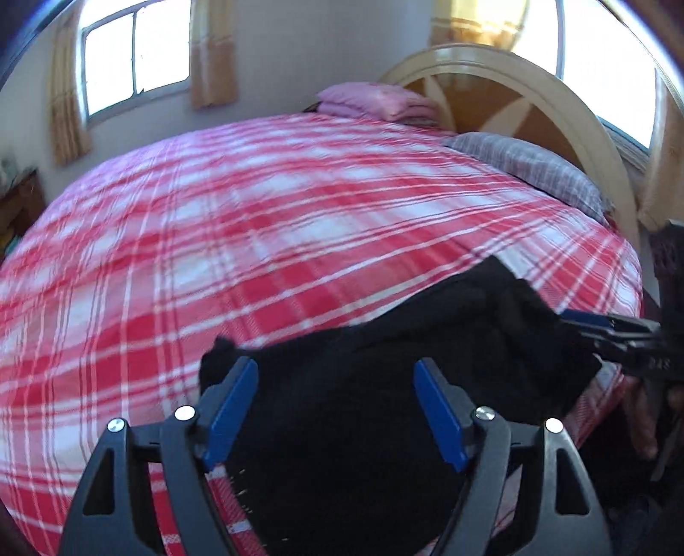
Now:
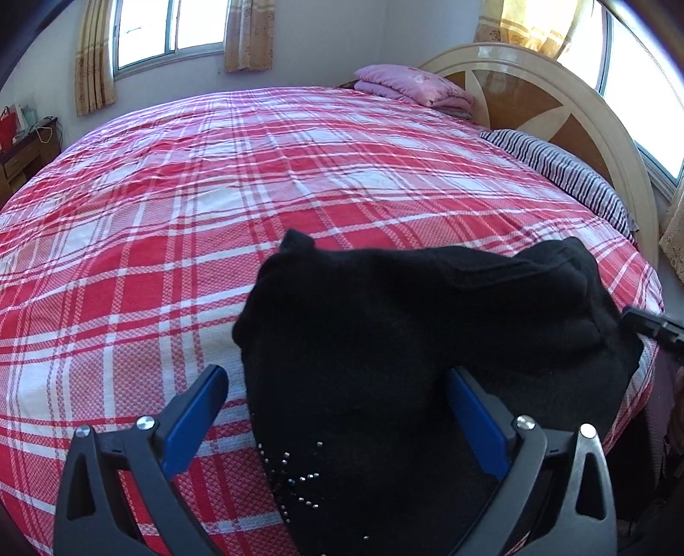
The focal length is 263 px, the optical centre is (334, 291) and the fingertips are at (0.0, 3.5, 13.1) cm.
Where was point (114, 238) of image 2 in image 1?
[111, 316]
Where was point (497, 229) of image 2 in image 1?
[444, 257]
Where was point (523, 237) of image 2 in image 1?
[472, 260]
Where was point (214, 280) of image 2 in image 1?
[196, 350]
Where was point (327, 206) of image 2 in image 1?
[280, 269]
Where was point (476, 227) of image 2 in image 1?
[421, 261]
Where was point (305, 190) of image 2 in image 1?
[261, 254]
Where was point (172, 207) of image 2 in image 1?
[154, 283]
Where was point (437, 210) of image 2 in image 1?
[383, 252]
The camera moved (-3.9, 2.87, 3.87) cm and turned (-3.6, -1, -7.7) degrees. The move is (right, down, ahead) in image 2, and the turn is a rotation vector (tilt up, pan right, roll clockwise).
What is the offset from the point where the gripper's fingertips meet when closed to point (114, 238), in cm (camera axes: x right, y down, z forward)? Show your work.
Match in image 1: (111, 316)
Lens distortion: too large to triangulate
Depth ~ 17.0 cm
Right of the camera ~ -19.6 cm
Down from the camera ~ -4.8 cm
Offset = (right, down, depth) - fingertips = (-19.6, -4.8, 17.0) - (0.0, 3.5, 13.1) = (-19.6, -8.3, 3.9) cm
If I closed now, would that point be between the fingertips? no
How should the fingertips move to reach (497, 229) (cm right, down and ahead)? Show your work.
Match in image 1: (444, 257)
Lens distortion: too large to triangulate
Depth ~ 23.5 cm
Right of the camera ~ 17.4 cm
Down from the camera ~ -6.7 cm
Offset = (right, down, depth) - fingertips = (17.4, -6.7, 23.5) - (0.0, 3.5, 13.1) = (17.4, -10.2, 10.4) cm
If I closed now, would that point be between the fingertips? no
